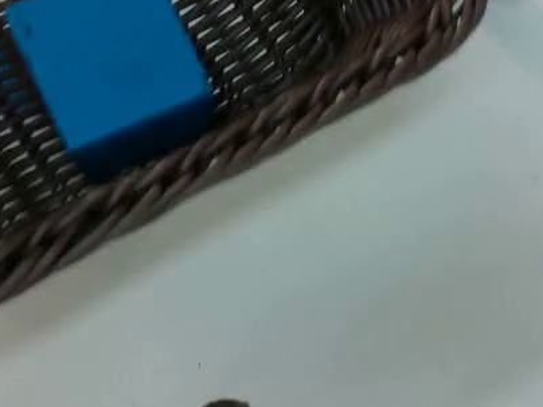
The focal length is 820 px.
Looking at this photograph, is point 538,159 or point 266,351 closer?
point 266,351

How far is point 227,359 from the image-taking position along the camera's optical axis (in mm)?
391

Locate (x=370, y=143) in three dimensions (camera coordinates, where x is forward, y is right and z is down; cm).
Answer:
(44.2, 5.3, -3.2)

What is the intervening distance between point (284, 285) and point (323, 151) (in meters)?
0.078

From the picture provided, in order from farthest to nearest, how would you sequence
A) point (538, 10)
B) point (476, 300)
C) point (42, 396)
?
point (538, 10) > point (476, 300) > point (42, 396)

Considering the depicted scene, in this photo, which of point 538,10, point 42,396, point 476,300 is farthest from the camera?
point 538,10

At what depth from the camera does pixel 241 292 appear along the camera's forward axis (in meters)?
0.404

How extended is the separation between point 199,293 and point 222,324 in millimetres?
19

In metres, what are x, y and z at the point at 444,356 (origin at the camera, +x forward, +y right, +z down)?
(0.398, 0.084, 0.075)

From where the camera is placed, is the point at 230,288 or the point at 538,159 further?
the point at 538,159

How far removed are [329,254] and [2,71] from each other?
0.622ft

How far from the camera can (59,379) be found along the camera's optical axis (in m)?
0.381

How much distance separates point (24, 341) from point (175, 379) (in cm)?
7.4

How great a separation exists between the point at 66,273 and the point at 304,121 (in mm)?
188

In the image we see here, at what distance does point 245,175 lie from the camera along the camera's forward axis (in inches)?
16.87

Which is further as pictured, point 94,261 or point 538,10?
point 538,10

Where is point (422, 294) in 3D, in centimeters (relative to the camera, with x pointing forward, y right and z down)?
(41.0, 7.6, 4.6)

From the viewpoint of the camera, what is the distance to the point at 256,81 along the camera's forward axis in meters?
0.411

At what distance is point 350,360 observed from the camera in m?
0.394

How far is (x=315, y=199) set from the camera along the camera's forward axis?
42.6 cm

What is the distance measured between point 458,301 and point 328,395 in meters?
0.082

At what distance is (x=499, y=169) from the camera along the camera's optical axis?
1.447 ft

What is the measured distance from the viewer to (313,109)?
26.5 cm
